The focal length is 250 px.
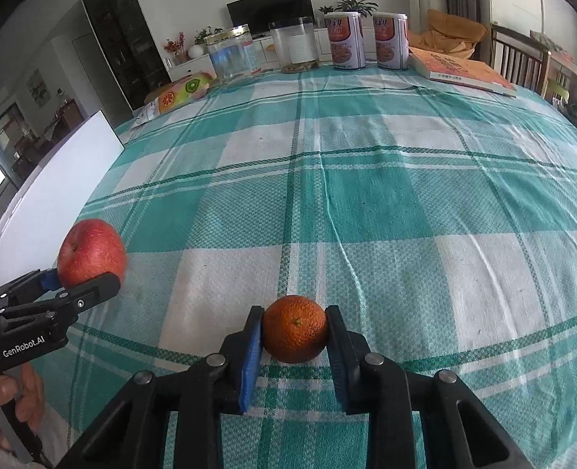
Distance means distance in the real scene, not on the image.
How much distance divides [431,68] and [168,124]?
47.1 centimetres

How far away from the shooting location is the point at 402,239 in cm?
14.3

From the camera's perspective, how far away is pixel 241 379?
2.71 inches

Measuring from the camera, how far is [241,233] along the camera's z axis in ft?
0.572

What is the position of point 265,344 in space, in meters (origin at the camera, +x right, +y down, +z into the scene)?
(-0.011, 0.050, 0.105)

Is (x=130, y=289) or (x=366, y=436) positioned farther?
(x=130, y=289)

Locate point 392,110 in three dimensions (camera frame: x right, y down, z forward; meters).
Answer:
(0.122, -0.151, 0.248)

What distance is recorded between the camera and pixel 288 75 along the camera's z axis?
398 mm

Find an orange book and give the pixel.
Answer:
[463, 69]

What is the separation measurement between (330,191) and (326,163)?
3.4 cm

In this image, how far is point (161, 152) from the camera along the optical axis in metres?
0.305

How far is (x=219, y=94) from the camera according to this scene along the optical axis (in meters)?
0.410

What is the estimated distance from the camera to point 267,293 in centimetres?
14.0

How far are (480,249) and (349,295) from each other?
0.096 meters

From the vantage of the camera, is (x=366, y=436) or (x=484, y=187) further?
(x=484, y=187)

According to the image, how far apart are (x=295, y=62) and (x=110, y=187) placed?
38.7 centimetres

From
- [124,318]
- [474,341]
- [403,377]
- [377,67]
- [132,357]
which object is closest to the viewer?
[403,377]

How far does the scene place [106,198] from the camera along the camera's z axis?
0.892 ft
